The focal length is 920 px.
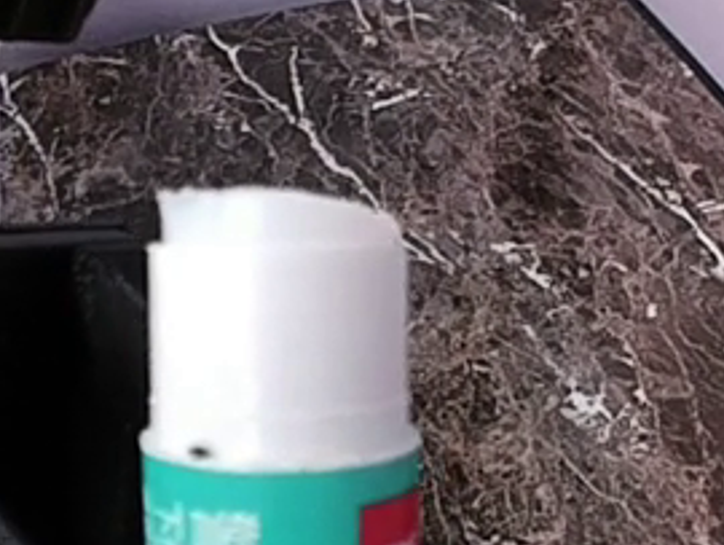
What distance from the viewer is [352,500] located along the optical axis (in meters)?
0.06

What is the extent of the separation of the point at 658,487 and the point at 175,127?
0.38 m

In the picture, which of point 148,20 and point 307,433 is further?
point 148,20

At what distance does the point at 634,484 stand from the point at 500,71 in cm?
33.9

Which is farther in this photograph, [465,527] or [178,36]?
[178,36]

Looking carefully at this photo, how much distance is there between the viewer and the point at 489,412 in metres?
0.48

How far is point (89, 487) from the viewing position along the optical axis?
10.9 centimetres

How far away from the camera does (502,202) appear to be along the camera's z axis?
585 millimetres

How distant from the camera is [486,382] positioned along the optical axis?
19.57 inches

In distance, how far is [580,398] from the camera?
495mm

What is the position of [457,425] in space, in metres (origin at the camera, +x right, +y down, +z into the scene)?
(0.051, 0.080, 0.479)

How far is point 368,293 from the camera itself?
0.205ft

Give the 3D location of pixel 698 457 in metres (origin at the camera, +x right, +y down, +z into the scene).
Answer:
(0.186, 0.096, 0.476)

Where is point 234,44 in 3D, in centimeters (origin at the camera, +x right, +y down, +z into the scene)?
(-9.3, -17.4, 67.9)

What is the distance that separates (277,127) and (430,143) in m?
0.10

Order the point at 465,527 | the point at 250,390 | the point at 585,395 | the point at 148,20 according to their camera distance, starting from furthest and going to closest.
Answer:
the point at 148,20 > the point at 585,395 > the point at 465,527 > the point at 250,390

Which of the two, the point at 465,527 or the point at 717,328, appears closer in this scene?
the point at 465,527

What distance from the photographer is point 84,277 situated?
109 millimetres

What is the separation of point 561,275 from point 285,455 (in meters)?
0.51

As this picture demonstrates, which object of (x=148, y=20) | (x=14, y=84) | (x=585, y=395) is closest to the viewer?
(x=585, y=395)

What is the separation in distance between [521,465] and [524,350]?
0.07m

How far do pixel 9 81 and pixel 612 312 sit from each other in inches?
17.95

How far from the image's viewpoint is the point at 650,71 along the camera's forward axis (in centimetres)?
69.5
